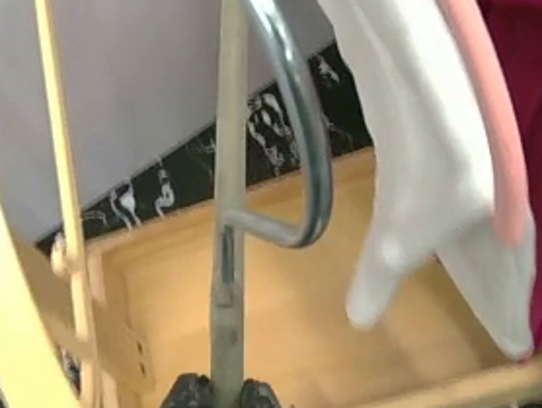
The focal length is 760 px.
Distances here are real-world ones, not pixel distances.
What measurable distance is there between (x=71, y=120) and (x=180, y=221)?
0.447 ft

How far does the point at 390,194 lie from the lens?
26.8 centimetres

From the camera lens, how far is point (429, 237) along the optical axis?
25.1cm

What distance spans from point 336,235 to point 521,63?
1.077 feet

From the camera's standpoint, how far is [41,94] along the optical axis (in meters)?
0.662

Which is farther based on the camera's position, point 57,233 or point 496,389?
point 57,233

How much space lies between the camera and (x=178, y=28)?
0.697 m

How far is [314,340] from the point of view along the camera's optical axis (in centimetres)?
65.1

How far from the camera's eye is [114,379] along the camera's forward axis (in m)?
0.620

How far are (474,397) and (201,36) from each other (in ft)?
1.312

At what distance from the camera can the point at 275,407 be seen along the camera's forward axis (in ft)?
0.392

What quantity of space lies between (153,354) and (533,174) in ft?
1.288

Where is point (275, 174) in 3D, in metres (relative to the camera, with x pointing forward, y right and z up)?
(0.755, 0.004, 0.027)

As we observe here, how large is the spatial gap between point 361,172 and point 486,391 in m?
0.228

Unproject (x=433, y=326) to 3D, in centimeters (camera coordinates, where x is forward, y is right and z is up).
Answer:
(62.8, 13.5, -10.2)

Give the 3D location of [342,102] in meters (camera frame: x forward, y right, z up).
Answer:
(0.778, 0.070, 0.099)

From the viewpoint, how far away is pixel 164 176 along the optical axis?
2.588 ft

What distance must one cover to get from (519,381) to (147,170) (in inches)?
16.93

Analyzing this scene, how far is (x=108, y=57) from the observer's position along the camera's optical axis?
676 millimetres
